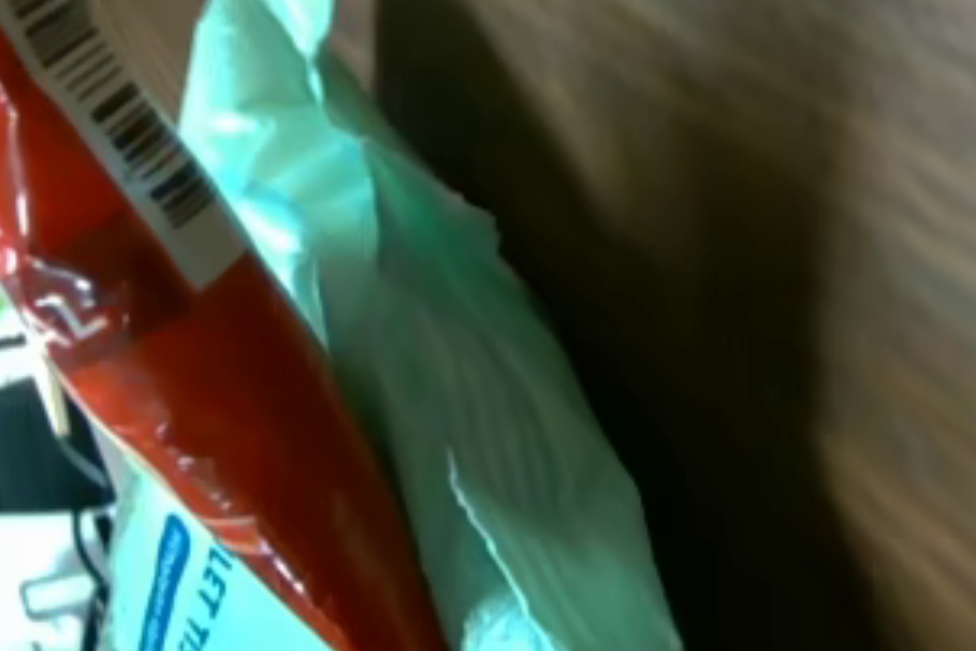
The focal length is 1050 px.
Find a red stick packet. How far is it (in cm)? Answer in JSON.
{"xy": [91, 217], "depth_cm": 6.8}
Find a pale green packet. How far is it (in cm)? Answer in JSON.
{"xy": [378, 246], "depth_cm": 8.9}
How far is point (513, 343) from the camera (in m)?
0.087
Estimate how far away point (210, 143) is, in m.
0.101
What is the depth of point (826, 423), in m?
0.072
